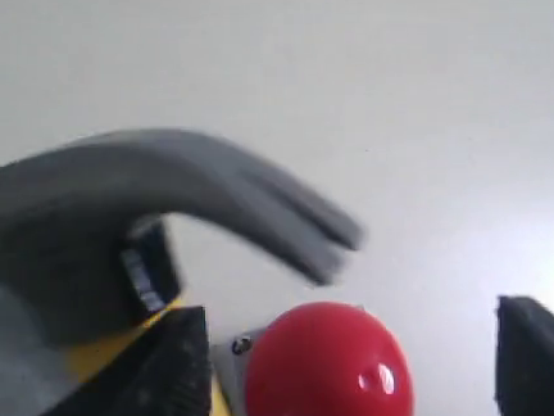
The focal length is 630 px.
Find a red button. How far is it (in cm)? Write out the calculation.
Pixel: (328, 390)
Edges: (246, 398), (412, 398)
Apparent size = 412 − 246 = 166 px
Physical size ≈ 8.1 cm
Distance = focal length × physical size ÷ apparent size = 630 × 8.1 ÷ 166 = 30.7 cm
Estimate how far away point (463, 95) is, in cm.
53.6
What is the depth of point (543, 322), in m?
0.10
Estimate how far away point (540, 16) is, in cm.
64.9
